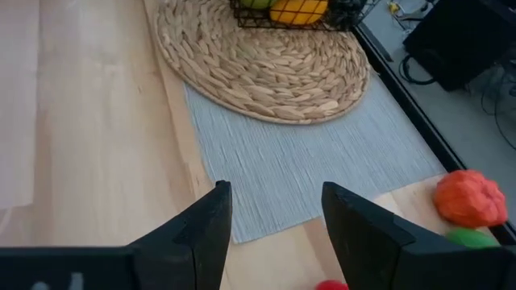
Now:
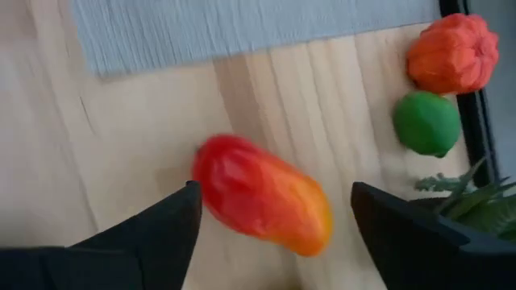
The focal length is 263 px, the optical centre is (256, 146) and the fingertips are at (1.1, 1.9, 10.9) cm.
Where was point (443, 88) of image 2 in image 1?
[473, 224]
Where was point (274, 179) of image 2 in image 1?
out of view
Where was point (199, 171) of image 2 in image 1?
out of view
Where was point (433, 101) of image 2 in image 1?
[472, 235]
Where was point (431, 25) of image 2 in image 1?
[443, 178]
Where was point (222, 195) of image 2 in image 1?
out of view
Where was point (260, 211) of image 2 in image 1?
out of view
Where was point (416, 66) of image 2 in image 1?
[445, 209]
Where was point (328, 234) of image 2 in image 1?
out of view
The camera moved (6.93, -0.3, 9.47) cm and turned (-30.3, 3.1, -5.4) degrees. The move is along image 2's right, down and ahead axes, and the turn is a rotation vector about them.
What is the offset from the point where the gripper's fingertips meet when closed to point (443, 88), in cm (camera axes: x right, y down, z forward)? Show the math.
Match in image 1: (473, 224)
Lens distortion: small, but there's too little parallax to triangulate reliably
Depth ≈ 25.2 cm
Right of the camera ≈ 18.1 cm
Down from the camera ≈ -5.7 cm
From the fingertips = (right, down, depth) - fingertips = (18.1, -5.7, 25.2) - (1.1, 1.9, 10.9) = (17.0, -7.6, 14.3) cm
Between the fingers? no
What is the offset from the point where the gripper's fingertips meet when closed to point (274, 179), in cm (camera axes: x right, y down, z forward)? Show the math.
Match in image 1: out of view, so can't triangulate
Depth ≈ 17.0 cm
Right of the camera = (x - centre x) × depth / focal length = (274 - 256) × 17.0 / 263 = 1.2 cm
Down from the camera = (y - centre y) × depth / focal length = (179 - 146) × 17.0 / 263 = 2.1 cm
From the fingertips = (right, down, depth) - fingertips = (1.2, 2.1, 17.0) - (1.1, 1.9, 10.9) = (0.1, 0.2, 6.1) cm
Between the fingers? no
